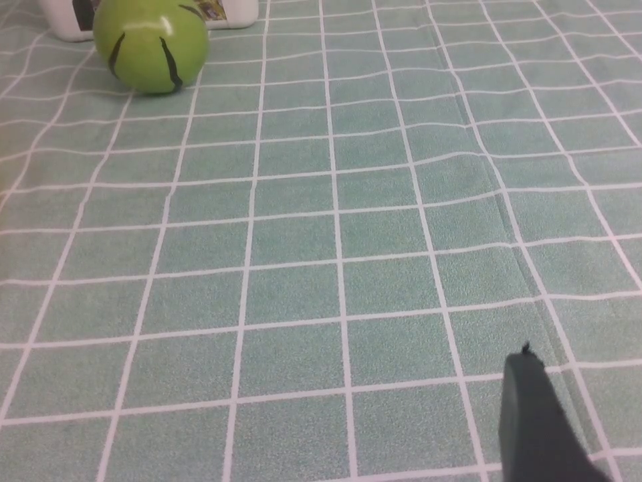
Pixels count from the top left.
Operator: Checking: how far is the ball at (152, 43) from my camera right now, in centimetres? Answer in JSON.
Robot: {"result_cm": 41.5}
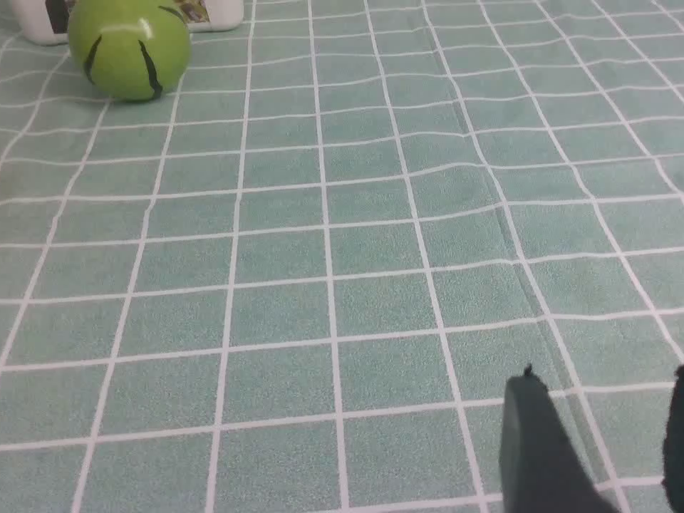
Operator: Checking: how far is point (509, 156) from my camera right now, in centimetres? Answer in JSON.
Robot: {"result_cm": 38.1}
